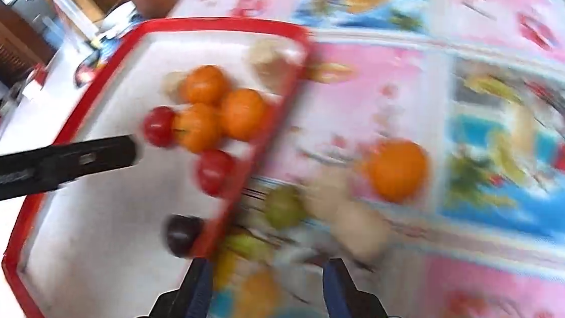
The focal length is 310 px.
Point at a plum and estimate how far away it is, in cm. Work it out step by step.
Position in the image: (183, 235)
Endpoints: (171, 253), (188, 215)
Apparent span = sqrt((188 - 171)^2 + (253 - 215)^2) = 42 px
Actual span ≈ 2.6 cm
Distance = focal length * actual span / apparent span = 310 * 2.6 / 42 = 19.2 cm
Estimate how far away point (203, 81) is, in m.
0.21
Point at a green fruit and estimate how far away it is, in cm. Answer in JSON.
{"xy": [284, 207], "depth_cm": 16.5}
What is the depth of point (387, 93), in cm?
19.8
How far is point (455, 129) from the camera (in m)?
0.17
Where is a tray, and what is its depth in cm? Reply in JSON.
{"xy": [114, 217], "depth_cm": 22.6}
